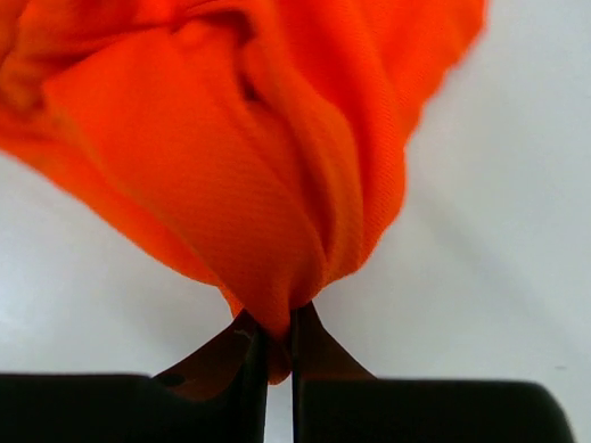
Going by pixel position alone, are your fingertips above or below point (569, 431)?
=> above
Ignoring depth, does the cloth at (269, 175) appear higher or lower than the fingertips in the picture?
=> higher
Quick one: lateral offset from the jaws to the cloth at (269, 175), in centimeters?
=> left by 0.3
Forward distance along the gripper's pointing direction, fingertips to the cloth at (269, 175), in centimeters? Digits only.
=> 1.7
